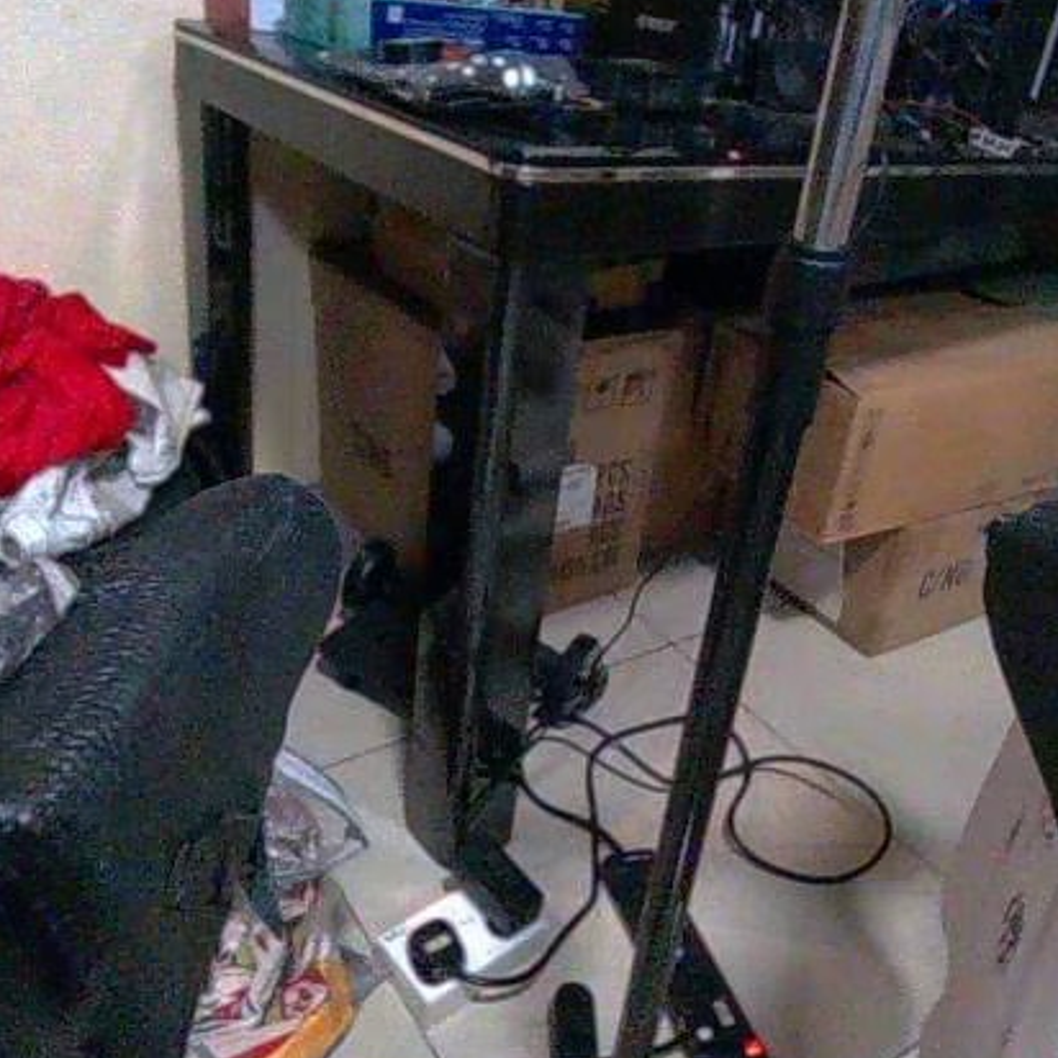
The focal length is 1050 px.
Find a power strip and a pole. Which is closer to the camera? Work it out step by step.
Power strip: at (486, 956), depth ≈ 92.7 cm
Pole: at (812, 270), depth ≈ 42.1 cm
Depths: 42.1 < 92.7
Closer to the camera: pole
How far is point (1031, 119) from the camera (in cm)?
109.9
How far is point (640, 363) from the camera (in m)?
1.339
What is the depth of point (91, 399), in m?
1.117
